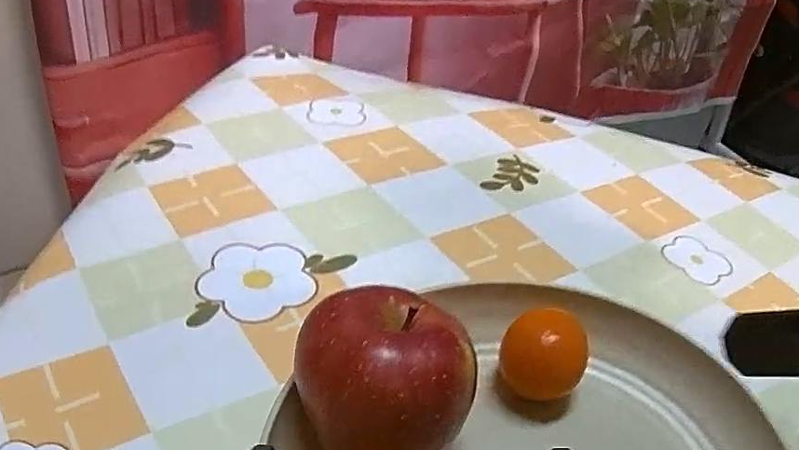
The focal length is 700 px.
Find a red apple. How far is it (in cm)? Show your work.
Location: (384, 363)
Opposite edges: (307, 416), (470, 343)
Apparent size = sqrt((470 - 307)**2 + (416 - 343)**2) = 179 px
Actual size ~ 5.7 cm
Depth = focal length * actual size / apparent size = 700 * 5.7 / 179 = 22.3 cm
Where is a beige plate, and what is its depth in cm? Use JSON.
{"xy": [653, 414], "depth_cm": 27.7}
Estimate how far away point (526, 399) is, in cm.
27.1
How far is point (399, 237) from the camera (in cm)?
35.9
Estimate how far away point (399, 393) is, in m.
0.206
